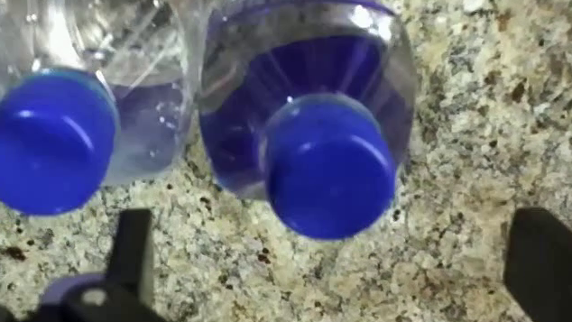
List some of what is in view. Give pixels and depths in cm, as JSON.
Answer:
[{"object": "end bottle", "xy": [302, 52], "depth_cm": 17.9}]

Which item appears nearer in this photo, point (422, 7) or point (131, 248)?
point (131, 248)

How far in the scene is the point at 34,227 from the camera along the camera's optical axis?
0.354 meters

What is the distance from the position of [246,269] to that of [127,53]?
0.228 meters

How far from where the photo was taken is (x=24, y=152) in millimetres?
142

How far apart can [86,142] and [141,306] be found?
0.153ft

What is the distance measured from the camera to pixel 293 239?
0.370 meters

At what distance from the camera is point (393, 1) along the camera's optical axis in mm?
319

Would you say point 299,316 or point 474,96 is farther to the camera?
point 299,316

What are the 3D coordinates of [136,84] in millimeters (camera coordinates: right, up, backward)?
(-39, 20, -168)

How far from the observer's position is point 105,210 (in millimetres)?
353

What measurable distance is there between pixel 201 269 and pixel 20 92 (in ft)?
0.794

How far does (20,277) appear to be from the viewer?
36.7 centimetres

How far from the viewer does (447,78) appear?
13.28 inches

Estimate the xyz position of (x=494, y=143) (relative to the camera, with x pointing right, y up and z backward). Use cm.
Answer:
(10.6, 0.9, -35.5)

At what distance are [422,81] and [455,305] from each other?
14.1cm

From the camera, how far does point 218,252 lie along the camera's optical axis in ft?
1.215

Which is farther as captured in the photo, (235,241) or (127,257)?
(235,241)
